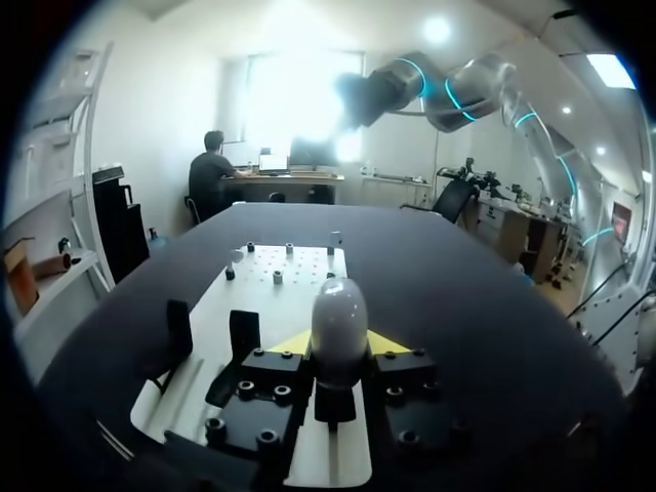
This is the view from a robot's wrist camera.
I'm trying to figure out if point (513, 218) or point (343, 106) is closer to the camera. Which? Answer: point (343, 106)
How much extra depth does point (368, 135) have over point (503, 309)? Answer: 228.8 centimeters
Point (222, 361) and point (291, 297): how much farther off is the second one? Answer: 8.4 centimeters
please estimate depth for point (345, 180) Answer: 261.8 centimeters
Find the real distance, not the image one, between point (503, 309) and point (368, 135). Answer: 277.5 centimeters
